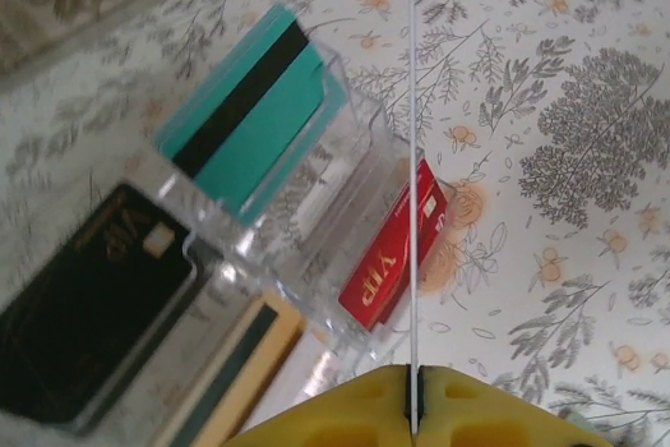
Someone wants to drag the teal credit card at (x=253, y=120) to the dark card at (x=83, y=327). Do they drag it right or left in the picture?

left

From what you can see, is the teal credit card at (x=253, y=120) narrow enough to fit between fingers opened to 0.1 m?

yes

Taking the dark card at (x=83, y=327) as the starting point, is the teal credit card at (x=253, y=120) up or down in the frame?

up

